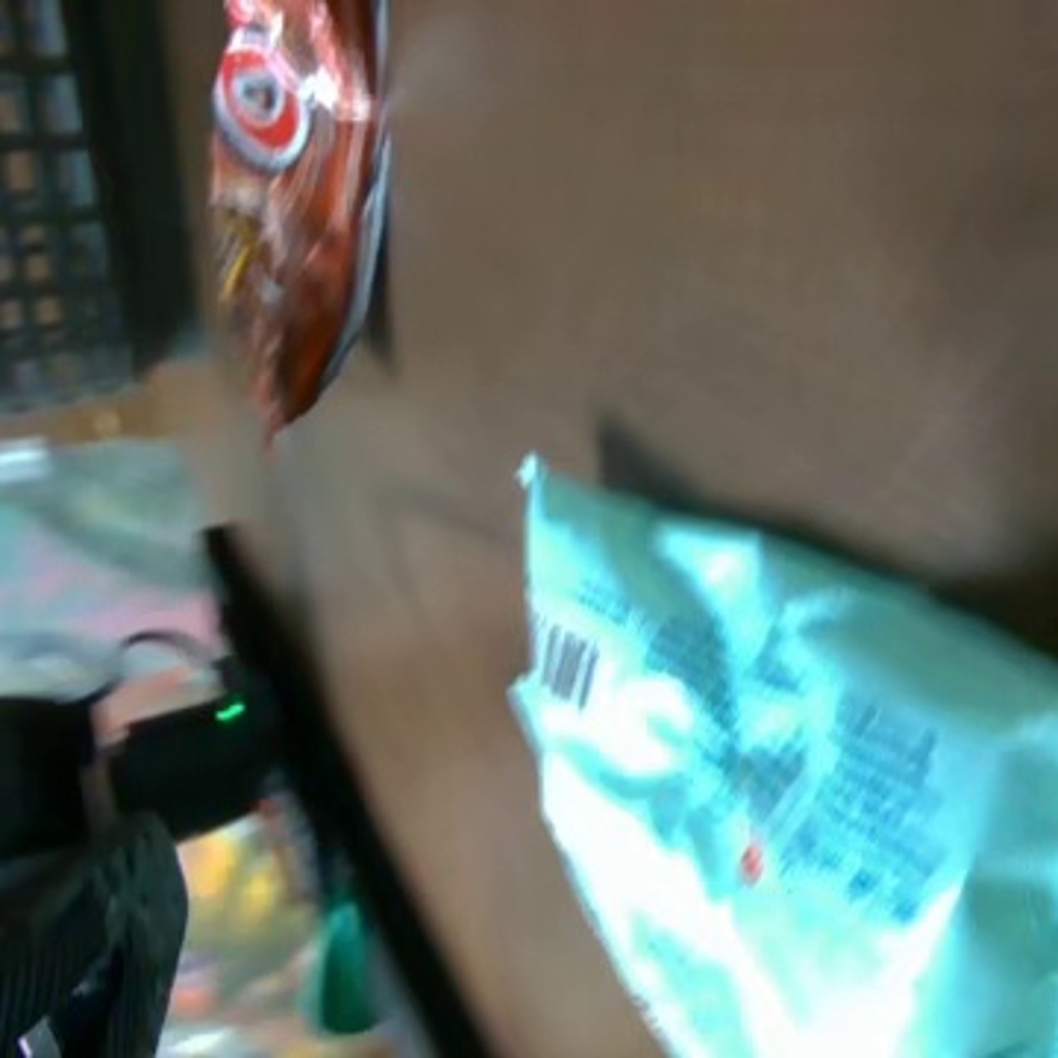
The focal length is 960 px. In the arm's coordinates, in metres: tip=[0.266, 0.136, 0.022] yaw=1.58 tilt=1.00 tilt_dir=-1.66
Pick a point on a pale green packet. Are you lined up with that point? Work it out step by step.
Pale green packet: at (859, 809)
Where the gripper would land if it went straight down: (797, 804)
Error right in the image ≈ 0.008 m
Error up in the image ≈ 0.004 m
Image right, in the arm's axes = (cos(yaw), sin(yaw)) = (cos(1.58), sin(1.58)) = (-0.009, 1.000)
Image up, in the arm's axes = (-sin(yaw), cos(yaw)) = (-1.000, -0.009)
Move = error right × image right + error up × image up = 0.008 × (-0.009, 1.000) + 0.004 × (-1.000, -0.009) = (-0.004, 0.008) m
Goal = tip + move = (0.266, 0.136) + (-0.004, 0.008) = (0.262, 0.144) m
Distance to move = √((-0.004)² + 0.008²) = 0.009 m
Lined up (within 0.02 m)? 0.009 < 0.02, so yes
